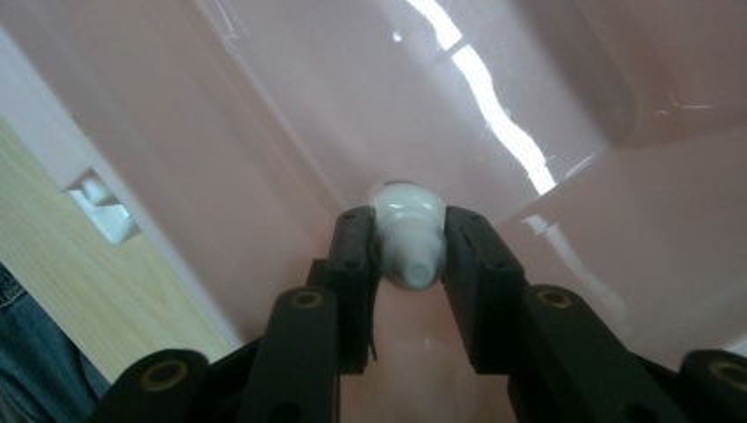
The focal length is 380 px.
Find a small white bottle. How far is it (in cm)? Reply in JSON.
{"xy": [411, 208], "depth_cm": 10.3}
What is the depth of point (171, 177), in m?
0.084
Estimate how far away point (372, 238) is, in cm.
10.0
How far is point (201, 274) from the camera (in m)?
0.074
